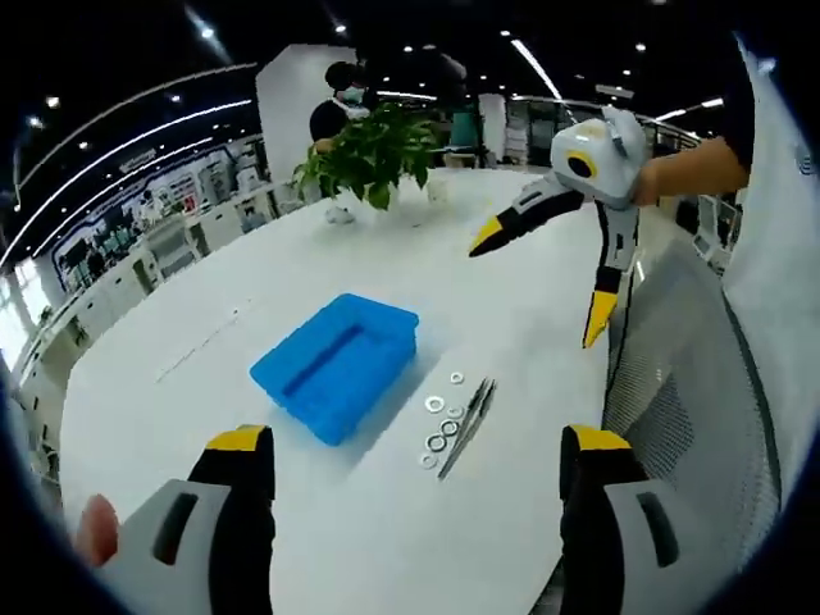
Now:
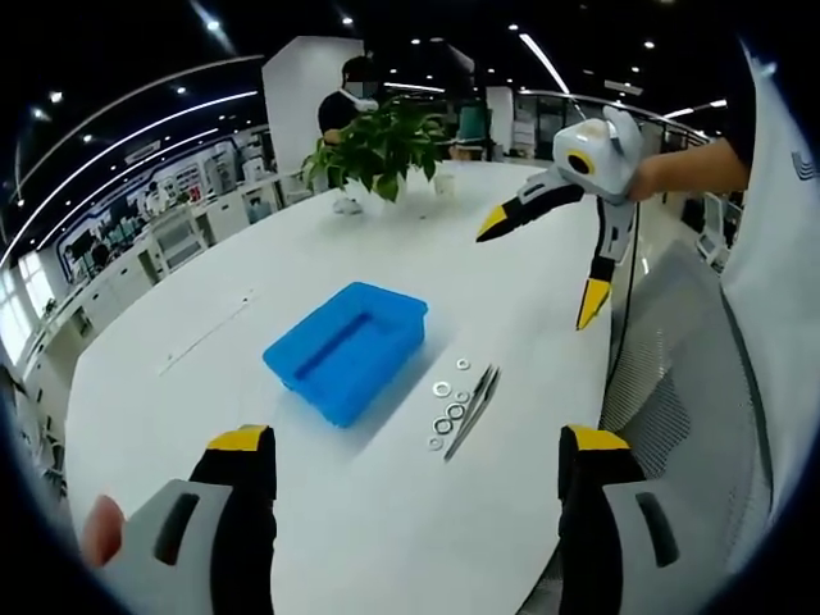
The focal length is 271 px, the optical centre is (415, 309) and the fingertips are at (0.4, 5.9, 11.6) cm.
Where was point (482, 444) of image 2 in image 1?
[479, 460]
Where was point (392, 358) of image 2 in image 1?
[385, 371]
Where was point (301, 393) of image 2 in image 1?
[291, 411]
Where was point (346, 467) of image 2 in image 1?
[339, 484]
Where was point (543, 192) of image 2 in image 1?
[540, 201]
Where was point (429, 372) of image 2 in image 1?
[422, 386]
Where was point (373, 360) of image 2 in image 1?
[362, 375]
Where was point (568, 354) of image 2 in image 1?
[566, 365]
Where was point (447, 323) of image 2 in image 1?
[440, 336]
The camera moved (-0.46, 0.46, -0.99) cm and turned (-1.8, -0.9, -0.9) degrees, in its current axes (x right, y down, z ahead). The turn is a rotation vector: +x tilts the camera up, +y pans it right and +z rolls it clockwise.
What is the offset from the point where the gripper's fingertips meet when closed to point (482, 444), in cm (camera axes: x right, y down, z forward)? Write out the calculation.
Match in image 1: (479, 460)
Lens distortion: too large to triangulate
Depth ≈ 22.4 cm
Right of the camera ≈ 6.3 cm
Down from the camera ≈ 12.6 cm
Offset = (right, down, depth) - fingertips = (6.3, 12.6, 22.4) - (0.4, 5.9, 11.6) = (5.9, 6.7, 10.8) cm
Is that point where the fingertips would close? no
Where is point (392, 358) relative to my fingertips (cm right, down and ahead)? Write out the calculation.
Match in image 1: (385, 371)
Lens distortion: small
Corrected for the turn = (385, 371) rotated by (1.8, 0.9, 0.9) degrees = (389, 362)
Disparity in y = 362 - 358 = 4 px, too small to triangulate
Depth ≈ 28.6 cm
Right of the camera = (x - centre x) * depth / focal length = (392 - 415) * 28.6 / 271 = -2.4 cm
Down from the camera = (y - centre y) * depth / focal length = (358 - 309) * 28.6 / 271 = 5.2 cm
Offset = (right, down, depth) - fingertips = (-2.4, 5.2, 28.6) - (0.4, 5.9, 11.6) = (-2.8, -0.7, 17.0) cm
Is that point where the fingertips would close? no
